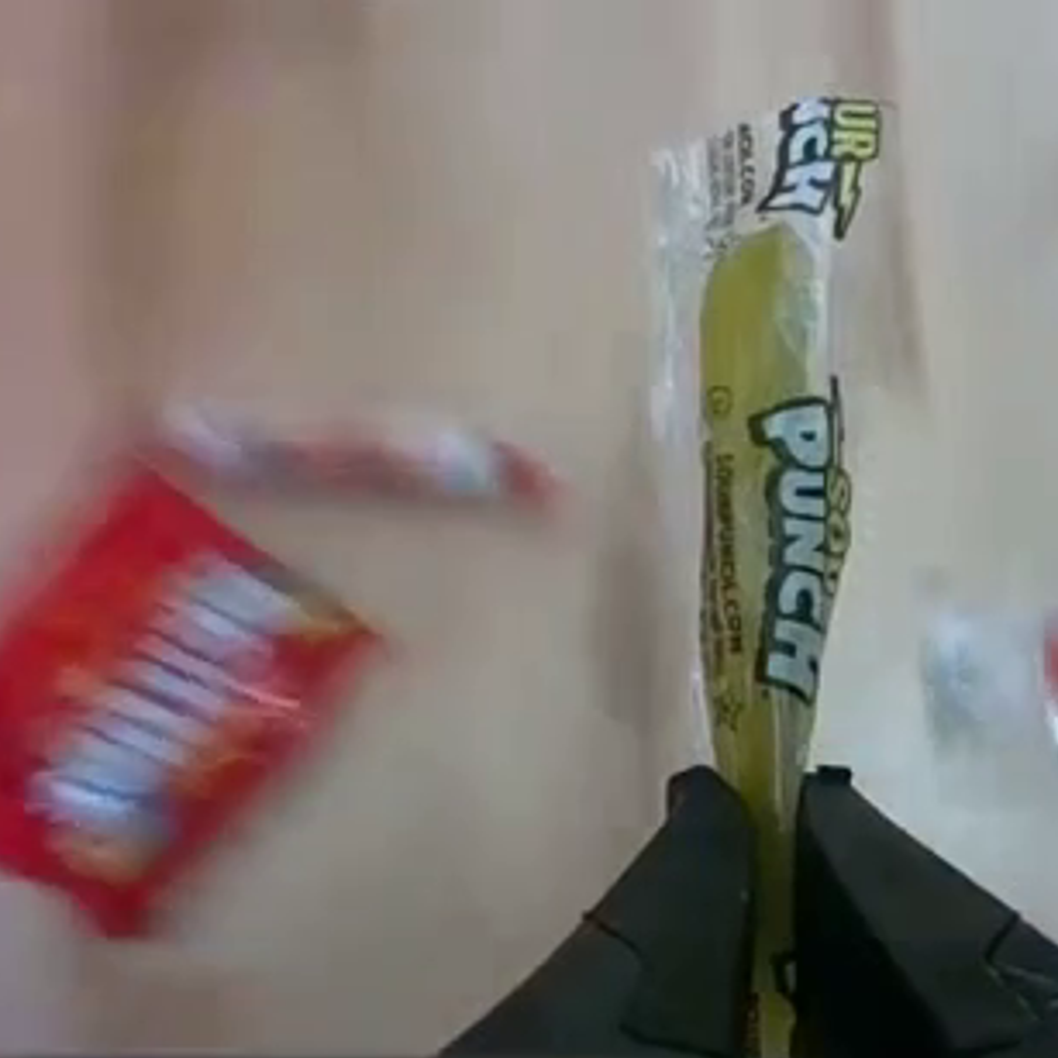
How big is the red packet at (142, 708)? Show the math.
Real size ≈ 7.4 cm
Edges: (25, 872), (256, 550)
Size in pixels = √((256 − 25)² + (872 − 550)²) = 396 px
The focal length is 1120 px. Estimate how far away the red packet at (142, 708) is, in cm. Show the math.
Distance from the camera = focal length × real size ÷ size in pixels = 1120 × 7.4 ÷ 396 = 20.9 cm
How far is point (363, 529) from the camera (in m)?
0.23
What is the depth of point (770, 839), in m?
0.09
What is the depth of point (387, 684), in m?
0.22
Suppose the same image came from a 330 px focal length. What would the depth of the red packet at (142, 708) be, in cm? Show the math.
Distance from the camera = focal length × real size ÷ size in pixels = 330 × 7.4 ÷ 396 = 6.2 cm
